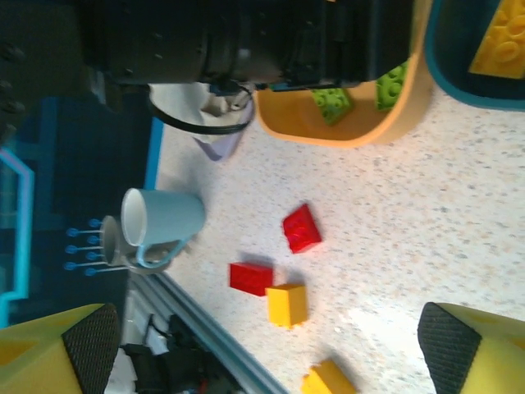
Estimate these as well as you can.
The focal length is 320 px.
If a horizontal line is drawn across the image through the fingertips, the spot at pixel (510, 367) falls below it.
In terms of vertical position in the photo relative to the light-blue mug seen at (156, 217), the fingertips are further down.
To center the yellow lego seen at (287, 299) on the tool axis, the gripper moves 2.3 cm right and 17.2 cm down.
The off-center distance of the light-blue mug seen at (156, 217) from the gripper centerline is 15.2 cm left.
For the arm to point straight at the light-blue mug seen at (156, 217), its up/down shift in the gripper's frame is 14.5 cm down.
